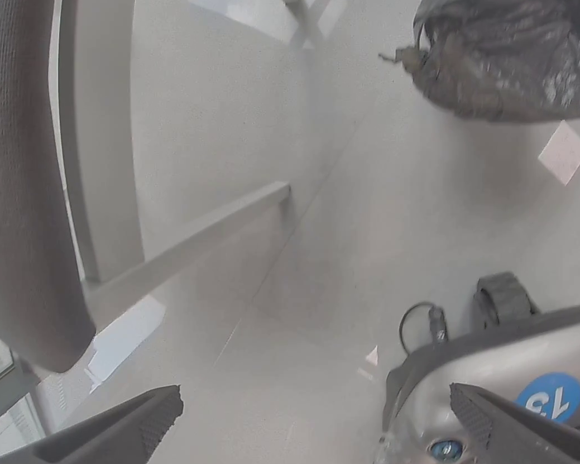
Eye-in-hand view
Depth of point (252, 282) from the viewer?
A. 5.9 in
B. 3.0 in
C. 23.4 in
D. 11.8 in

C

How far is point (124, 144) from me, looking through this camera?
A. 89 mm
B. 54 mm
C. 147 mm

C

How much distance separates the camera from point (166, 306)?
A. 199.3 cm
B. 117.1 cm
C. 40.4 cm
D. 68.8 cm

D

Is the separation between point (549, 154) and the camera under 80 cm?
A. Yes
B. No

A

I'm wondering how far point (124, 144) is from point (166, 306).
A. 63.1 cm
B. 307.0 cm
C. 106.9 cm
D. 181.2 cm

A

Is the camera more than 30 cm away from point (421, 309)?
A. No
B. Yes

B

